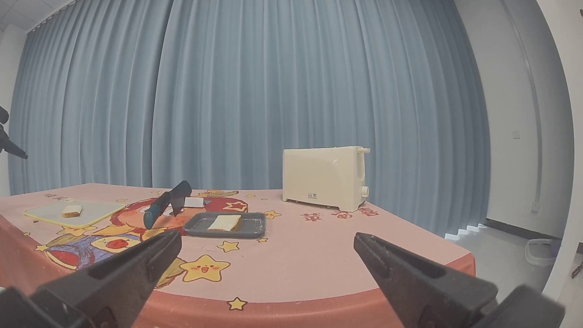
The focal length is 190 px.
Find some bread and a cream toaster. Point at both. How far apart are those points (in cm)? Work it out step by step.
Bread: at (227, 222), depth: about 34.8 cm
Cream toaster: at (327, 176), depth: about 45.7 cm
Difference in the image plane: about 24.0 cm
Depth difference = 45.7 - 34.8 = 10.9 cm
Straight-line distance = sqrt(difference in the image plane^2 + depth difference^2) = sqrt(24.0^2 + 10.9^2) = 26.4 cm
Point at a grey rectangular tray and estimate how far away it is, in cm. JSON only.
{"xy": [253, 222], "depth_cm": 37.3}
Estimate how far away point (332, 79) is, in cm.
125.3
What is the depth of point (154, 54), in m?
1.23
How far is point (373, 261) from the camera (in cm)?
7.8
